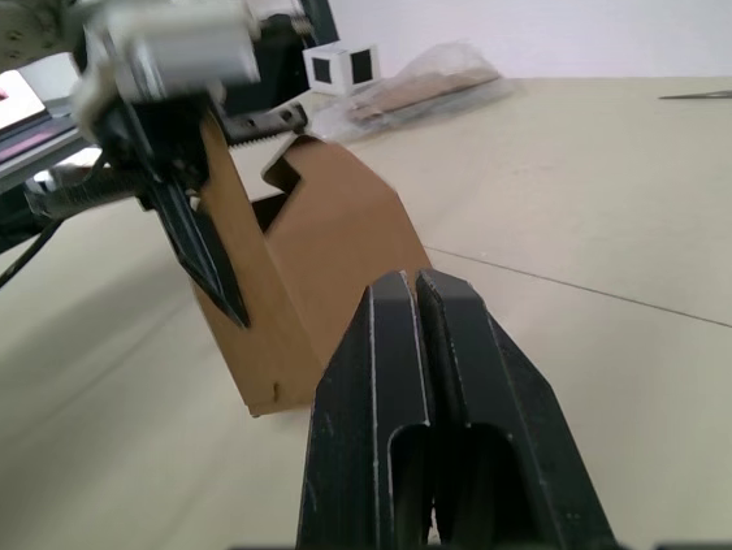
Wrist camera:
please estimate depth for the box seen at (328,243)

About 18.5 cm

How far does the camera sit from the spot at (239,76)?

About 17.0 cm

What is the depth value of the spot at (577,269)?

About 36.4 cm

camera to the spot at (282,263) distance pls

About 17.8 cm

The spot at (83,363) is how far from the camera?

About 42.0 cm

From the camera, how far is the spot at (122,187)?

About 22.6 cm

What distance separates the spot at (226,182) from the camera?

About 19.5 cm

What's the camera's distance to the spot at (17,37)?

About 21.9 cm

